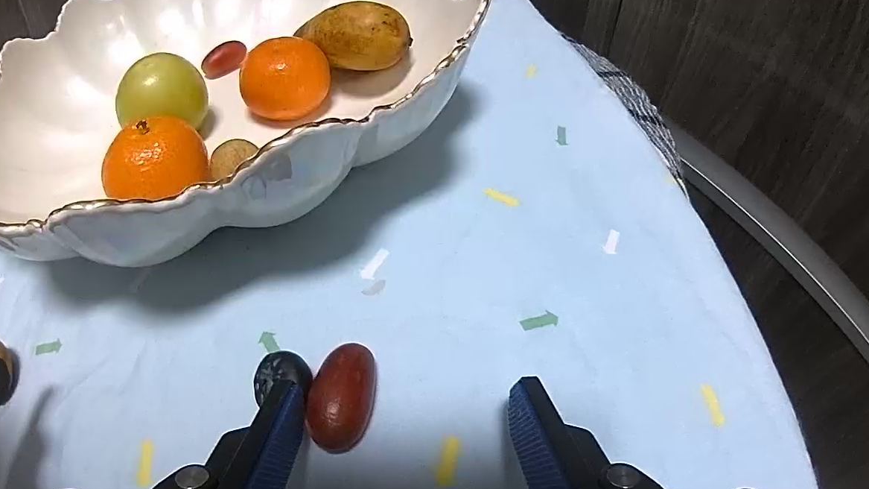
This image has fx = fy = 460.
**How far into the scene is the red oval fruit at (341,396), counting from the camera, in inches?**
5.0 inches

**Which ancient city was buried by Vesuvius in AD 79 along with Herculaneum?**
Pompeii

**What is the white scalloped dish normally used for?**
Holding or serving food

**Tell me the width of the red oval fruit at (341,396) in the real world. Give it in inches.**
0.8 inches

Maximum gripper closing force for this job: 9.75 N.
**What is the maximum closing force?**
9.75 N

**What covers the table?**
A light blue cloth with small yellow, green and white marks covers it.

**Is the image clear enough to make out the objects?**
Yes, the scene is well lit and the main objects are easy to make out.

